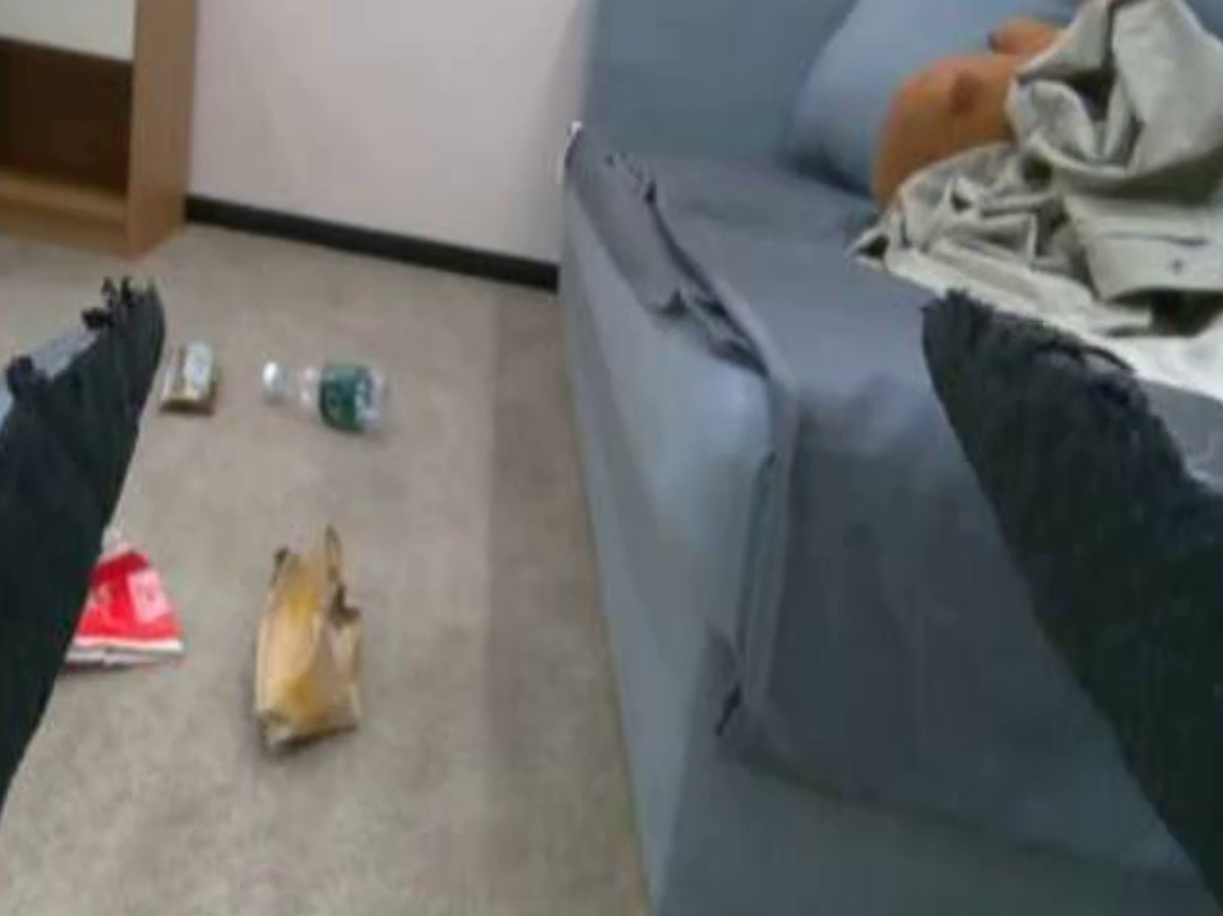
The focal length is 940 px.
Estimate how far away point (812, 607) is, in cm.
52.0
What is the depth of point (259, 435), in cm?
121.4
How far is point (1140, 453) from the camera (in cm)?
8.9
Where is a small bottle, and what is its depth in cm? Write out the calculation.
Location: (339, 393)
Opposite edges: (263, 386), (384, 402)
Size in the image = sqrt((384 - 263)^2 + (402 - 386)^2) = 122 px
True size: about 17.2 cm
Distance = focal length * true size / size in the image = 940 * 17.2 / 122 = 132.5 cm
